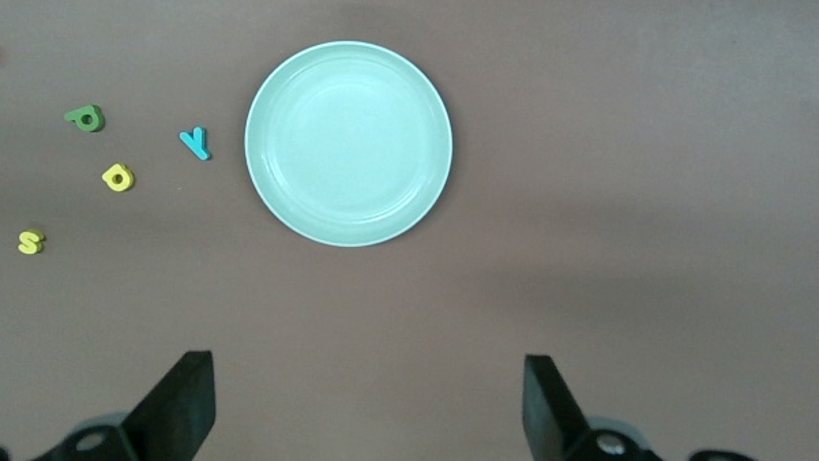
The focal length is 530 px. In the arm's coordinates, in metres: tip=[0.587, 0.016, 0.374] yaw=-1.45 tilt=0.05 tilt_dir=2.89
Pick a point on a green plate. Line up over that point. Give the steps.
Green plate: pixel (348, 143)
Where the gripper would land: (400, 174)
Error right in the image ~ -0.052 m
Error up in the image ~ 0.030 m
Image right, in the arm's axes = (cos(yaw), sin(yaw)) = (cos(-1.45), sin(-1.45)) = (0.121, -0.993)
Image up, in the arm's axes = (-sin(yaw), cos(yaw)) = (0.993, 0.121)
Move = error right * image right + error up * image up = -0.052 * (0.121, -0.993) + 0.030 * (0.993, 0.121) = (0.023, 0.055) m
New position = tip + move = (0.587, 0.016) + (0.023, 0.055) = (0.610, 0.071) m
Distance to move = sqrt(0.023**2 + 0.055**2) = 0.060 m
Lined up already (within 0.02 m)? 0.060 >= 0.02, so no
